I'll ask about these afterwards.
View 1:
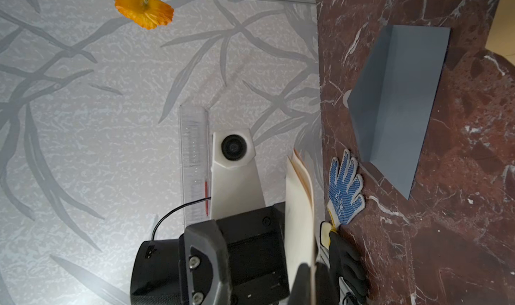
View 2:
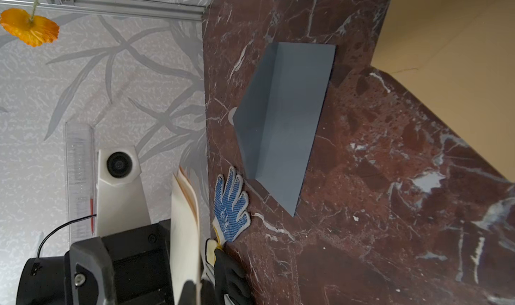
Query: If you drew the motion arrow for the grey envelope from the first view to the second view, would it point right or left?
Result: Left
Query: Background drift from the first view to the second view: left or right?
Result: Left
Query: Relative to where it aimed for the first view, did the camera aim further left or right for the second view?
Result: Right
